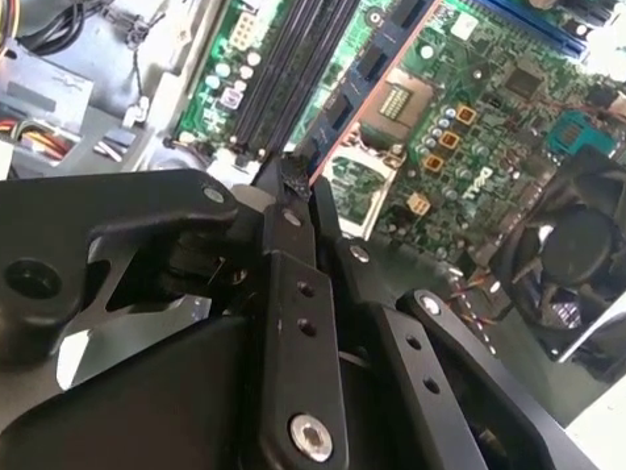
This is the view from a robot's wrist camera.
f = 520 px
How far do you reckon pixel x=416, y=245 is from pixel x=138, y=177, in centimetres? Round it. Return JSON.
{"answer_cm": 31}

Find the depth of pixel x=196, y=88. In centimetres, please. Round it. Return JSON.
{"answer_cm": 32}

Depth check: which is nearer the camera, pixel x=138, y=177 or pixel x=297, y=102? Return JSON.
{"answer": "pixel x=138, y=177"}

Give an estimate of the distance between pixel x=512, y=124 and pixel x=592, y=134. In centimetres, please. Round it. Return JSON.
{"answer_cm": 5}

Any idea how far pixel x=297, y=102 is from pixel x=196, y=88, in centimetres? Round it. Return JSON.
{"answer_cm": 6}

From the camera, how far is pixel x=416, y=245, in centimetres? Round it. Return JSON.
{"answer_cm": 39}

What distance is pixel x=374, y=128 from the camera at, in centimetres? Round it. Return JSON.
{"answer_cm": 34}

